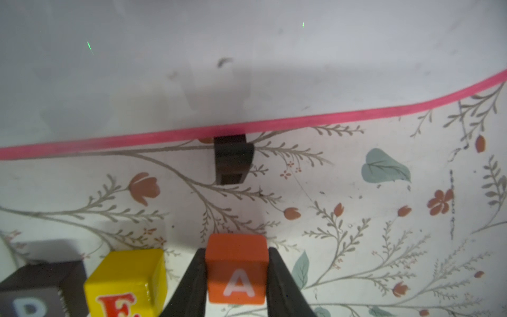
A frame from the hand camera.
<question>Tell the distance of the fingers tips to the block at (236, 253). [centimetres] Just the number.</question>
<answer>1.3</answer>
